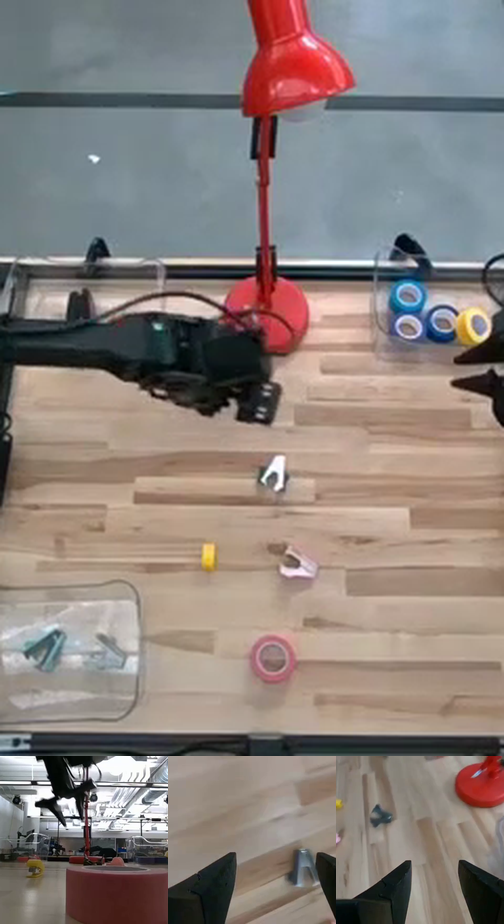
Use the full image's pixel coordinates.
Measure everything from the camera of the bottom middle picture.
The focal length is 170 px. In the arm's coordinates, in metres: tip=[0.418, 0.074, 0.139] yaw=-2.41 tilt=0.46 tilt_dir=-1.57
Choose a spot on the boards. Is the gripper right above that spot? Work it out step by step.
Boards: pixel (244, 816)
Spot straight below the gripper: (240, 845)
Gap right in the picture: about 0.006 m
Gap up in the picture: about 0.041 m
Picture right, in the arm's axes = (cos(yaw), sin(yaw)) = (cos(-2.41), sin(-2.41)) = (-0.744, -0.668)
Picture up, in the arm's axes = (-sin(yaw), cos(yaw)) = (0.668, -0.744)
Move = gap right * picture right + gap up * picture up = 0.006 * (-0.744, -0.668) + 0.041 * (0.668, -0.744) = (0.023, -0.035) m
Target = tip + move = (0.418, 0.074) + (0.023, -0.035) = (0.441, 0.039) m
Distance to move = sqrt(0.023^2 + (-0.035)^2) = 0.042 m
Lined up (within 0.02 m)? 0.042 >= 0.02, so no
